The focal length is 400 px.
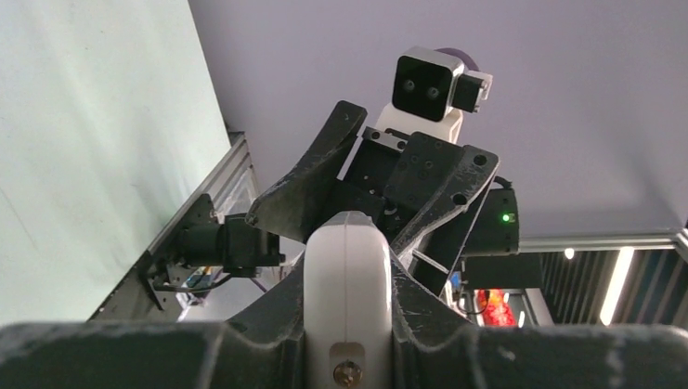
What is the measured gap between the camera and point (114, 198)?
470 mm

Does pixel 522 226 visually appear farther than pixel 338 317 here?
Yes

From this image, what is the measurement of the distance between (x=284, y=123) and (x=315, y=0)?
237 millimetres

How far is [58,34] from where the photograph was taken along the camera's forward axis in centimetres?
40.6

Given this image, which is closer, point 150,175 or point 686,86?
point 150,175

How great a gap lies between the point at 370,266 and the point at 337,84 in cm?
70.7

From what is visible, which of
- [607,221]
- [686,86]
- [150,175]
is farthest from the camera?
[607,221]

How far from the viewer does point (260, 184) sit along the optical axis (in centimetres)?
89.2

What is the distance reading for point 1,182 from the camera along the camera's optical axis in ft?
1.122

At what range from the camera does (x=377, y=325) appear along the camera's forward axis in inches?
3.14

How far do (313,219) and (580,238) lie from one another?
81.2 cm

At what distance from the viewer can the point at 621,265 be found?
3070 mm

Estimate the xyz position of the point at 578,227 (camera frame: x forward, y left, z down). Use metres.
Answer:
(0.862, -0.521, 0.074)

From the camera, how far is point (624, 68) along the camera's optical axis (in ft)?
2.254

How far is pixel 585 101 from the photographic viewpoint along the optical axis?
724 mm

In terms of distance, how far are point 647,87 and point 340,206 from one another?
73.0cm

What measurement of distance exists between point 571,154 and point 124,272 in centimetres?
79.3

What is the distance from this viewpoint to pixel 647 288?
2.795 m

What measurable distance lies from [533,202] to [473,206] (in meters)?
0.680

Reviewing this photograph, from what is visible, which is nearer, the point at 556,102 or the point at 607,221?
the point at 556,102

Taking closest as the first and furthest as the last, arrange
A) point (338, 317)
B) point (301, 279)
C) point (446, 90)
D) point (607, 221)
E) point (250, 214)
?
point (338, 317)
point (301, 279)
point (250, 214)
point (446, 90)
point (607, 221)

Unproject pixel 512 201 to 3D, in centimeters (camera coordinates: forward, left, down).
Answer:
(31.2, -13.4, 0.6)

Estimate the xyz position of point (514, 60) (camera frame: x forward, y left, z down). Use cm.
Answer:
(69.9, -30.4, -23.8)
